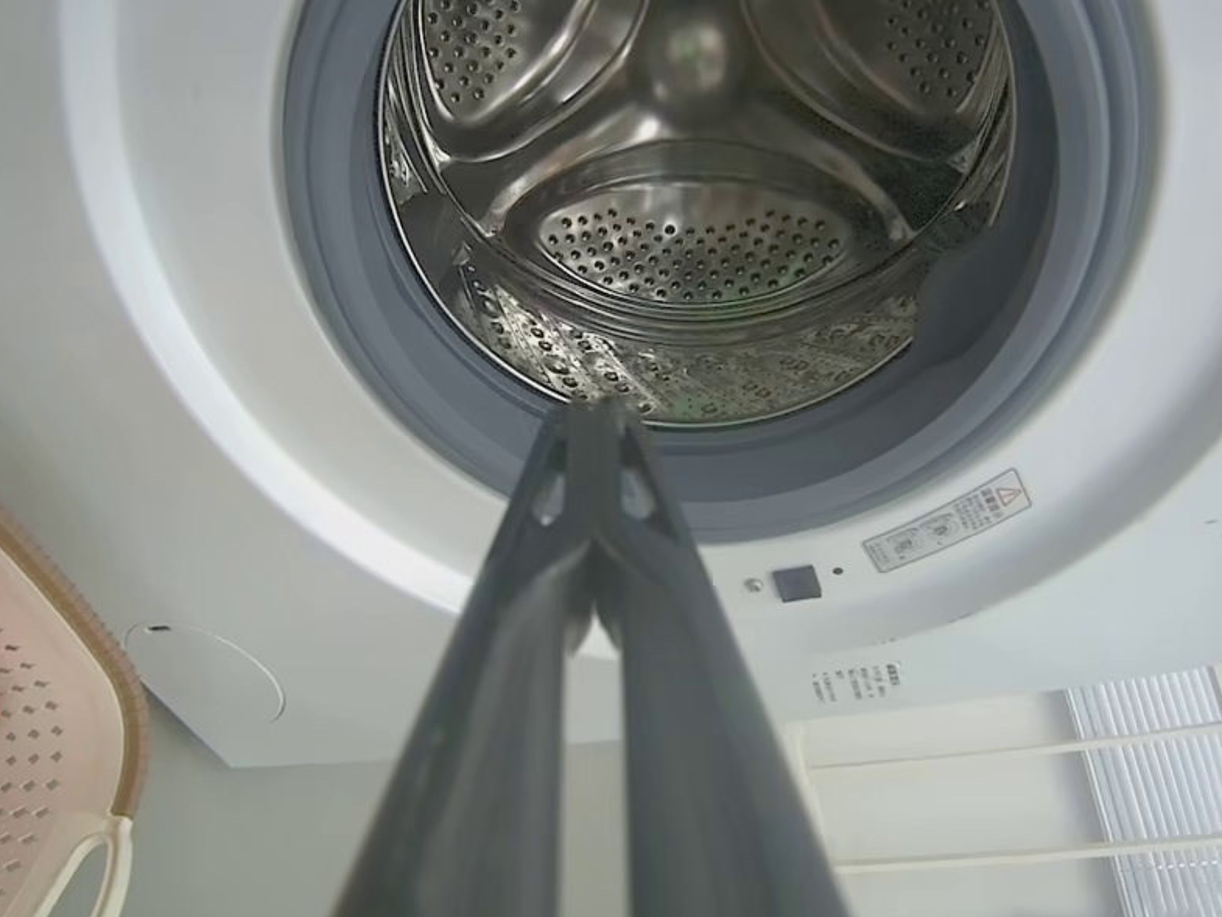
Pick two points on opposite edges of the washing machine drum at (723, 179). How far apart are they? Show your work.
Physical size: about 31.2 cm
Opposite edges: (330, 321), (1046, 63)
Apparent size = sqrt((1046 - 330)^2 + (321 - 63)^2) = 761 px
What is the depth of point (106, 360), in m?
0.363
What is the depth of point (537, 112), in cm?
69.0
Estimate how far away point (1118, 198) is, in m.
0.286
